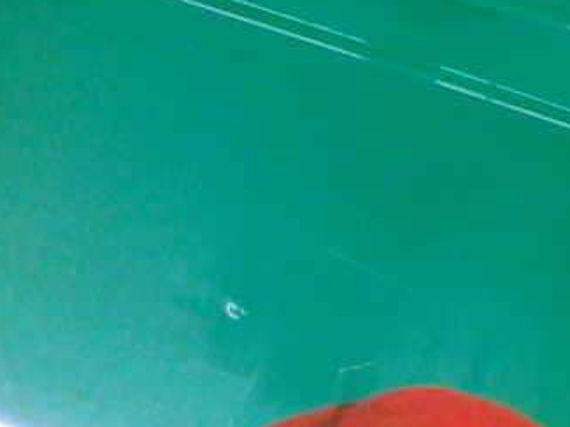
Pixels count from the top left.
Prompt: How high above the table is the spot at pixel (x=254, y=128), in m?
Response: Relative to the table, the height of the spot at pixel (x=254, y=128) is 0.000 meters.

